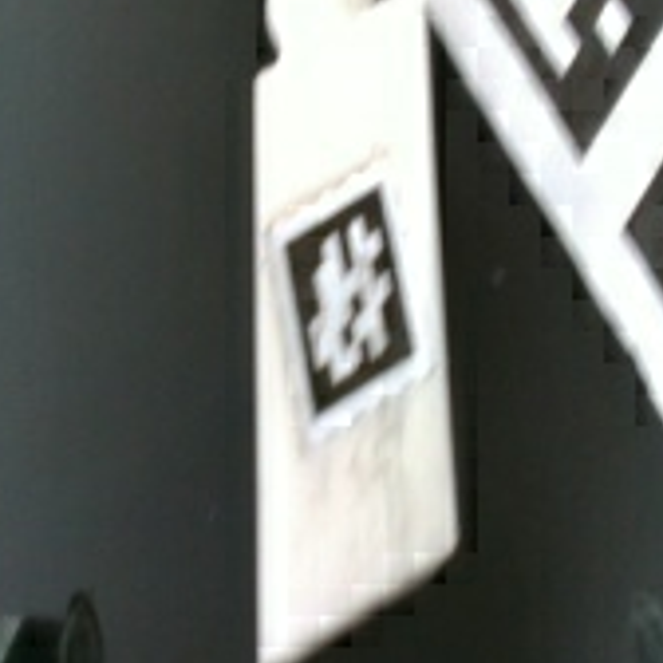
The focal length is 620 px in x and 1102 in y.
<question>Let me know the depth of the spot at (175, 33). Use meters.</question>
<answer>Close to 0.164 m.</answer>
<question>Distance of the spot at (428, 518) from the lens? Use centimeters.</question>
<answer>10.8 cm.</answer>
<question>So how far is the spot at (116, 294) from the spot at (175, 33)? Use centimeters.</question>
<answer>roughly 4.2 cm</answer>
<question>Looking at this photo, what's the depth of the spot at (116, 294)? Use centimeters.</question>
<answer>Looks like 15.4 cm.</answer>
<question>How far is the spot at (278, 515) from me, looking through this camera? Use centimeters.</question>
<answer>I'd say 11.0 cm.</answer>
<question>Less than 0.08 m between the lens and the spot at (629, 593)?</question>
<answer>No.</answer>
